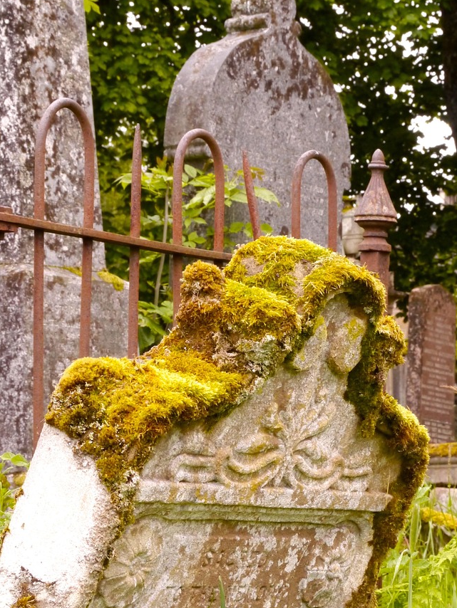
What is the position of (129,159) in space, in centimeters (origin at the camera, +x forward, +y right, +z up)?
(1233, -113, 166)

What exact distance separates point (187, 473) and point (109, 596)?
258mm

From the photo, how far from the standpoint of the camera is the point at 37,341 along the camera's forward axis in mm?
3021

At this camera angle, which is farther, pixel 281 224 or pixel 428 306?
pixel 428 306

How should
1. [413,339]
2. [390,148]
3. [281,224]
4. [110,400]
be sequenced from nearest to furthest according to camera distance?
[110,400]
[281,224]
[413,339]
[390,148]

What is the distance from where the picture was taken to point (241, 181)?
5.87 meters

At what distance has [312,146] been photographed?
22.7ft

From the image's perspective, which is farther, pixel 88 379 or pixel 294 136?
pixel 294 136

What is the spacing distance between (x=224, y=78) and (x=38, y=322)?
11.5 feet

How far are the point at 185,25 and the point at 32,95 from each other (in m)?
8.80

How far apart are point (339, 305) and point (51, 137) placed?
2.79m

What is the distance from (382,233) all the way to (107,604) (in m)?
2.04

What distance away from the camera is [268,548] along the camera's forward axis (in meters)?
2.22

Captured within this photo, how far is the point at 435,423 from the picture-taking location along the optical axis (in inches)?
439

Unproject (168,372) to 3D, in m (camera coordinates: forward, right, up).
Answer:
(1.95, -0.11, -0.13)

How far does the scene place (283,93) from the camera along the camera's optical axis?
6641 millimetres

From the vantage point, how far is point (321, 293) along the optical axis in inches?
83.2

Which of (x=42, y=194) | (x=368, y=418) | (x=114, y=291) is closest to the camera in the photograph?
(x=368, y=418)

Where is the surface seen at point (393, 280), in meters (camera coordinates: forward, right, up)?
(15.00, 2.30, 0.33)

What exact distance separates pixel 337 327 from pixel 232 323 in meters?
0.27

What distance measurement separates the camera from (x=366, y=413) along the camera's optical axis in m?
2.28

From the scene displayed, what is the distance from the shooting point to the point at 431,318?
443 inches

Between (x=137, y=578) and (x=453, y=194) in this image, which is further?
(x=453, y=194)
